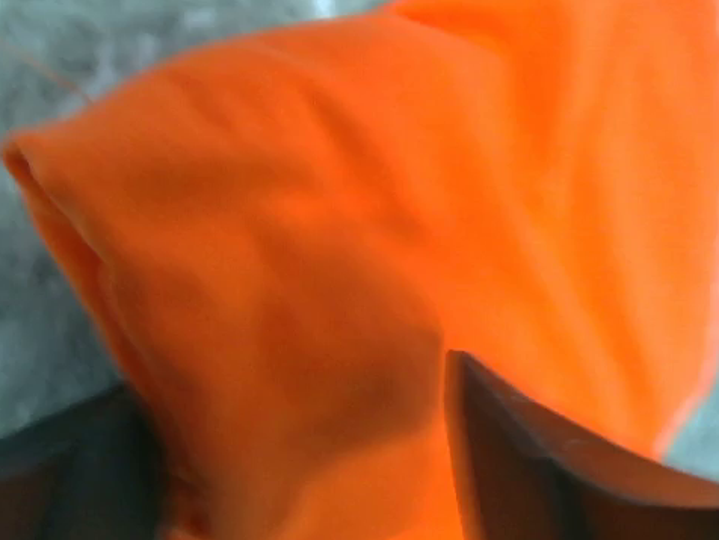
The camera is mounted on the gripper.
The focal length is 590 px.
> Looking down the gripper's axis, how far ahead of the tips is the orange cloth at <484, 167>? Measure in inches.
2 in in the pointing direction.
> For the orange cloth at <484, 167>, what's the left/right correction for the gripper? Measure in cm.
Just about 4 cm to the right.
